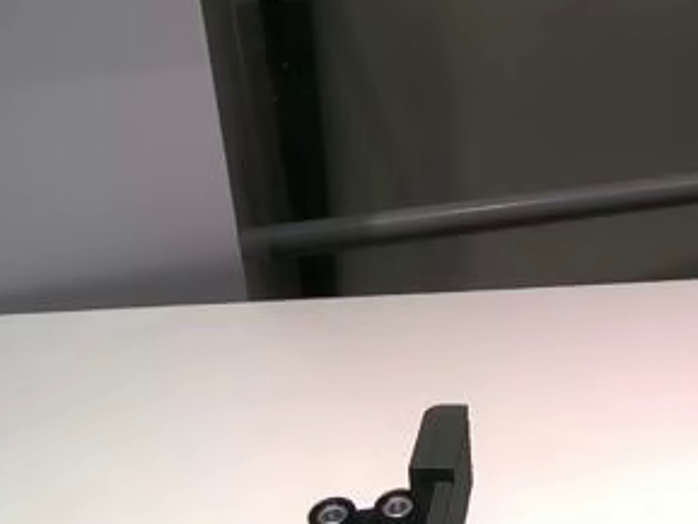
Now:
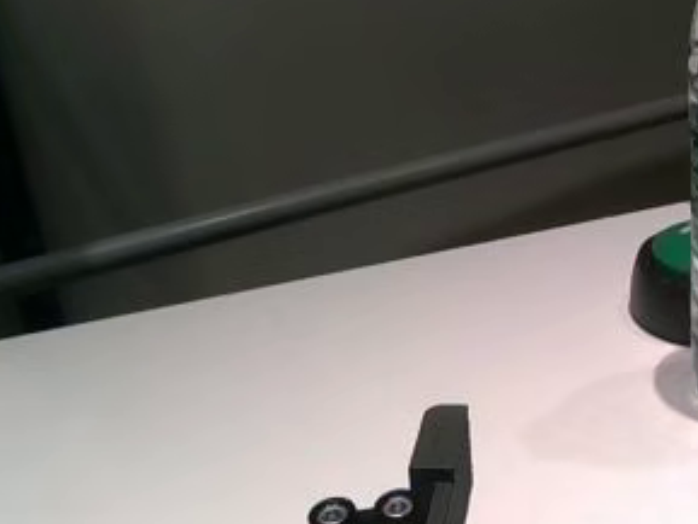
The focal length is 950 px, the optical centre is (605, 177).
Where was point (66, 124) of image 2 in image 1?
[366, 94]
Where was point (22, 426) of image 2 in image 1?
[292, 402]
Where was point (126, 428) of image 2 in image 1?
[395, 426]
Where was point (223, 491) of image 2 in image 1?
out of view
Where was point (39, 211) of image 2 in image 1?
[331, 176]
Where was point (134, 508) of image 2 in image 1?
out of view
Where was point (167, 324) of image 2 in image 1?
[446, 314]
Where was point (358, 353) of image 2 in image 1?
[652, 384]
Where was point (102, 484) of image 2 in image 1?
[365, 488]
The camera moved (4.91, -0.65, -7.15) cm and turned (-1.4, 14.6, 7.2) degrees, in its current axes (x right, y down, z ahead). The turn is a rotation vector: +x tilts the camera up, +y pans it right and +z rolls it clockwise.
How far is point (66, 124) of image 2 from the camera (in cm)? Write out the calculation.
Same point in image 1: (366, 94)
Lens distortion: small
Without the rotation = (366, 94) rotated by (1.4, -14.6, -7.2) degrees = (73, 111)
Disparity in y = 111 - 124 = -13 px
Pixels from centre = 111 - 177 = -66 px
Depth = (focal length * move down - pixels from centre * move ahead) / disparity = (950 * (-0.65) - (-66) * (-7.15)) / (-13) = (-617.5 - 471.9) / (-13) = -1089.4 / (-13) = 83.8 cm
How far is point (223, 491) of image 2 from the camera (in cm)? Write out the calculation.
Same point in image 1: out of view, so can't triangulate
Estimated depth ~ 36.4 cm
